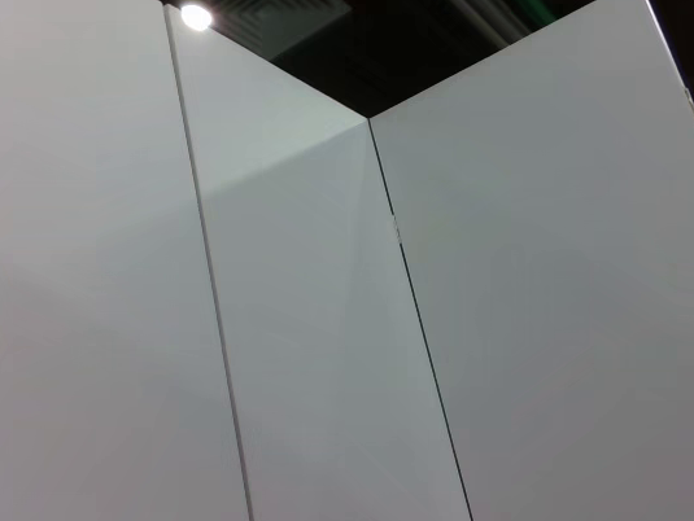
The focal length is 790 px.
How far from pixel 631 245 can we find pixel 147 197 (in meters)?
0.497

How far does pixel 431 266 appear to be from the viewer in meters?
0.932

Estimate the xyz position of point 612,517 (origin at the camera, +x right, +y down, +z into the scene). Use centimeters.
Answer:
(26.5, 25.7, 80.4)

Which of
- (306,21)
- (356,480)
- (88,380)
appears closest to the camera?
(88,380)

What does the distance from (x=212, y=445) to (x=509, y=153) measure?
0.493 metres

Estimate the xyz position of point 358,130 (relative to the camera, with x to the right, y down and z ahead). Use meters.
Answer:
(0.014, -0.162, 0.974)

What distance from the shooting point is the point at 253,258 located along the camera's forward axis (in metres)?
0.724

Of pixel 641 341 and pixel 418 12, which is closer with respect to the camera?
pixel 641 341

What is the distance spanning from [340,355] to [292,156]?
0.716ft

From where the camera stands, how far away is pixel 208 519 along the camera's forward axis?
57.8cm

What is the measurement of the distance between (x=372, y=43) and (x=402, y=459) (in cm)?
188.5

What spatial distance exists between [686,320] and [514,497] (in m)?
0.255

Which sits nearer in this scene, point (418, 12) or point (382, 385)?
point (382, 385)

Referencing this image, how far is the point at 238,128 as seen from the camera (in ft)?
2.536

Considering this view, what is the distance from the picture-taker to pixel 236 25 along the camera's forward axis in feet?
7.705

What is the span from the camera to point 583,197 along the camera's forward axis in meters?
0.860

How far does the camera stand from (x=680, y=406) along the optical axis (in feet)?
2.584

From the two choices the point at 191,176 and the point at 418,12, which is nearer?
the point at 191,176

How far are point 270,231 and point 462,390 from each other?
0.988 ft

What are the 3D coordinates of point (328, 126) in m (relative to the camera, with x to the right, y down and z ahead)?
(-0.021, -0.157, 0.919)

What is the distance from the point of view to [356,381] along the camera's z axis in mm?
790

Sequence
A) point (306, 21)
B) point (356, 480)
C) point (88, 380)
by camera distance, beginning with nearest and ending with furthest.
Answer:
point (88, 380) → point (356, 480) → point (306, 21)

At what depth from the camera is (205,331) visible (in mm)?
641
